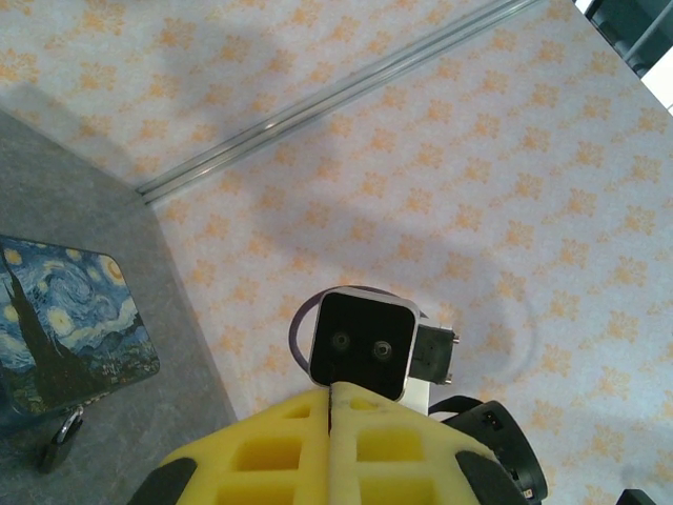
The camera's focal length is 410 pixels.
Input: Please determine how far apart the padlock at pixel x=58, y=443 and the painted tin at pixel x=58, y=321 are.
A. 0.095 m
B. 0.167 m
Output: A
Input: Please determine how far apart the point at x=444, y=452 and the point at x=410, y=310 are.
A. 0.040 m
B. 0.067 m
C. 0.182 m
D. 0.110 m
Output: D
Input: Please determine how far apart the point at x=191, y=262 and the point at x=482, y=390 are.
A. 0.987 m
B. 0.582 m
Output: B
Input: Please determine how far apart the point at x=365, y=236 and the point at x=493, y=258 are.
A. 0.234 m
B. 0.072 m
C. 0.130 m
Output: A
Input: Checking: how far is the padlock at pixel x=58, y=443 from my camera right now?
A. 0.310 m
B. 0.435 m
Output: A
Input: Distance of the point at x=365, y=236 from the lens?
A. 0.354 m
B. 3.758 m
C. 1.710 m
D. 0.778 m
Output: D
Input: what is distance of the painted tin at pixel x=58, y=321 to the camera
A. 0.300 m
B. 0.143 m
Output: A
